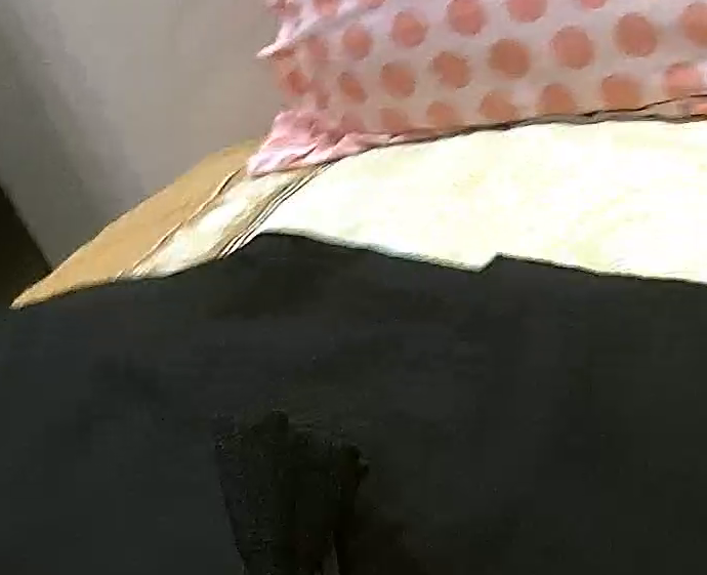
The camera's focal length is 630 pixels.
From the camera, how far is the spot at <687, 136>? Answer: I'd say 32.5 centimeters.
How much distance separates the camera from the spot at <322, 318>? Answer: The depth is 25.2 centimeters.
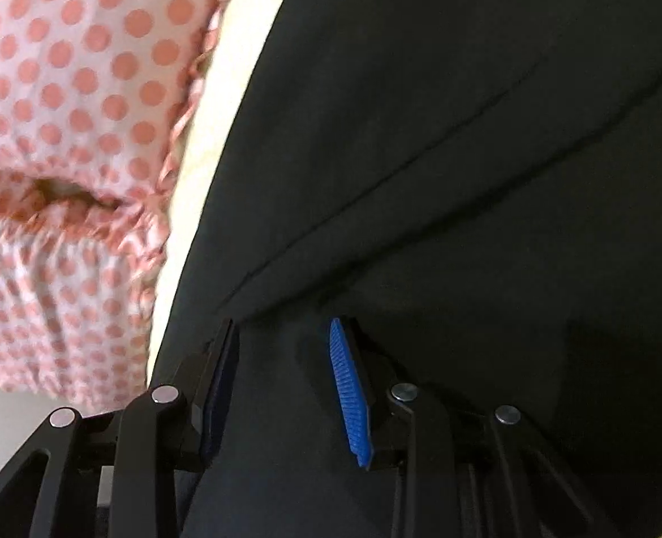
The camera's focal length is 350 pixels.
From the camera, how far is the spot at <315, 108>? Answer: I'd say 12.8 centimeters.
How much distance separates the camera from the spot at <85, 352>? Answer: The depth is 43.8 centimeters.
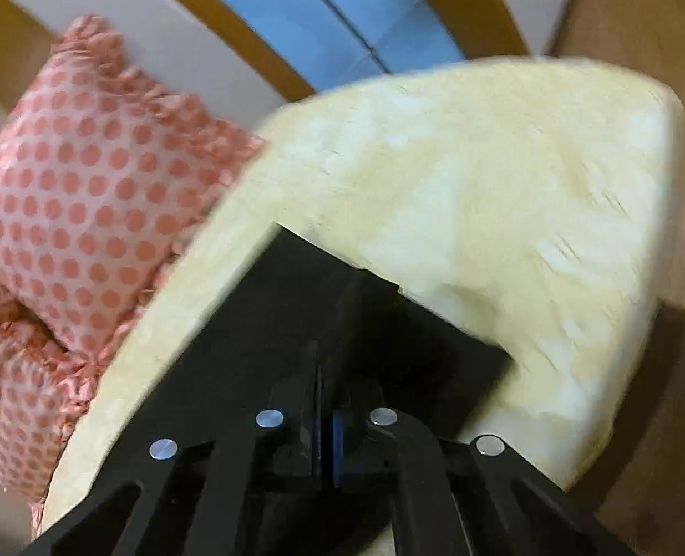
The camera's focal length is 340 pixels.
From the camera, how far is the spot at <69, 332>? Answer: I'd say 38.5 centimeters.
How much distance separates the camera from the spot at <387, 265>? Answer: The depth is 16.9 centimeters.
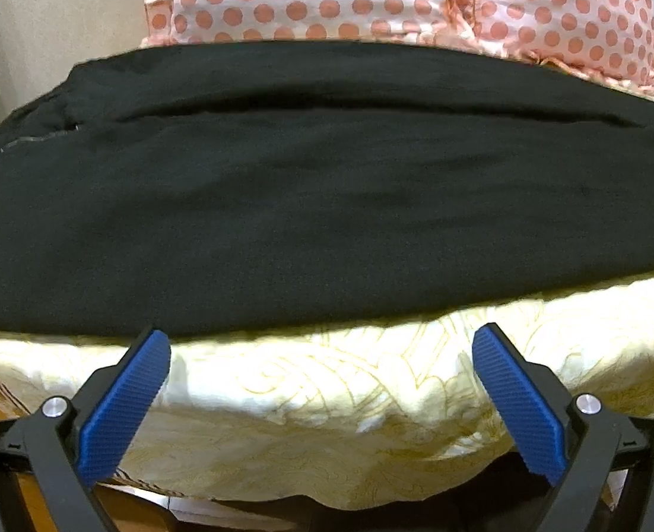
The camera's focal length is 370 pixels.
From the camera, how far is the spot at <391, 393>? Answer: I'd say 10.7 centimeters.
How much distance separates the camera from the spot at <572, 269>? Answer: The depth is 12.7 centimeters.
